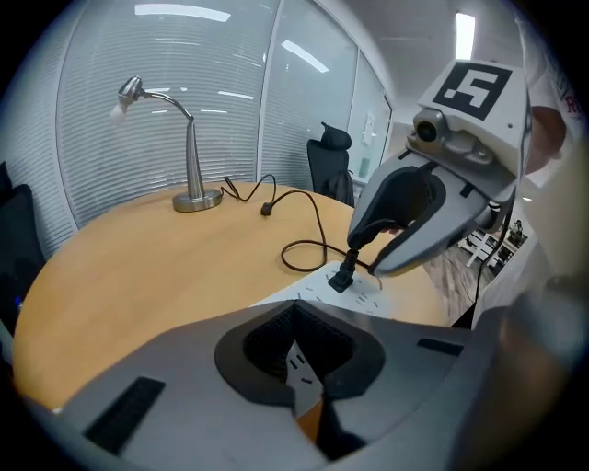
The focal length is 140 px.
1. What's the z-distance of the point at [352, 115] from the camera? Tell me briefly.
Estimated at 1238 millimeters.
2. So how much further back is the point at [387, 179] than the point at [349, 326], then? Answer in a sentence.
The gap is 52 millimeters.
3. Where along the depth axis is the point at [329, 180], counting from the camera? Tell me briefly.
Roughly 931 millimeters.
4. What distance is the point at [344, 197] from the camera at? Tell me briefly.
Roughly 949 millimeters.
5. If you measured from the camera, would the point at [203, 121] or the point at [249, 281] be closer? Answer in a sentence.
The point at [249, 281] is the nearer one.
